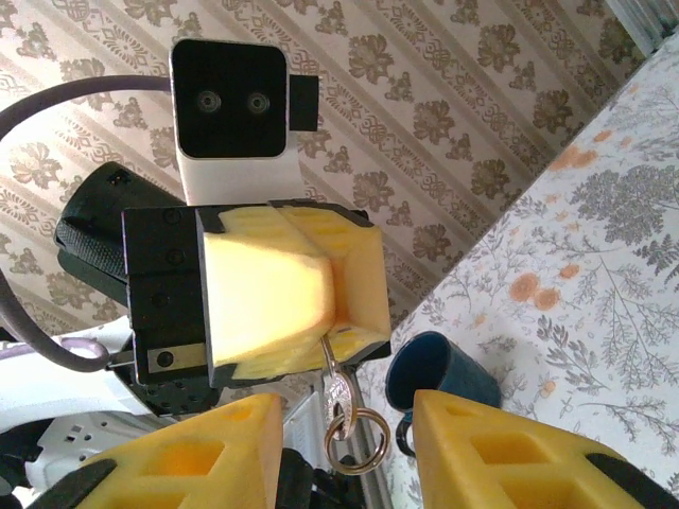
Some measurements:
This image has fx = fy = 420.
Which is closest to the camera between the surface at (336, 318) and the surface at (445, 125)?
The surface at (336, 318) is nearer the lens.

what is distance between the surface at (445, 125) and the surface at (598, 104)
Around 26.1 centimeters, point to point.

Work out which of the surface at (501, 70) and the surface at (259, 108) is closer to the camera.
The surface at (259, 108) sits closer.

